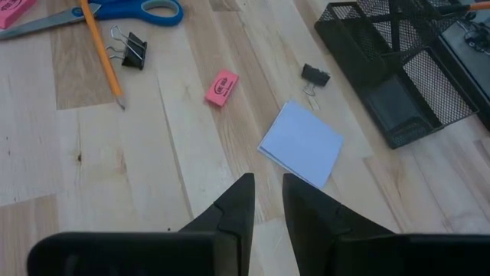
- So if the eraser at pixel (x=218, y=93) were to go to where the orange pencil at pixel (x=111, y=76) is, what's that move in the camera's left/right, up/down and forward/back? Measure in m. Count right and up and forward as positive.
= (-0.101, 0.012, -0.023)
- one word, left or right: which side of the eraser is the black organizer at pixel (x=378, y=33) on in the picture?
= right
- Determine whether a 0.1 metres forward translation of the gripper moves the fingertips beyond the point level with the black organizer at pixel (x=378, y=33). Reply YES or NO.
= NO
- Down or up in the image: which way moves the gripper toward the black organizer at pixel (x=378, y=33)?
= up
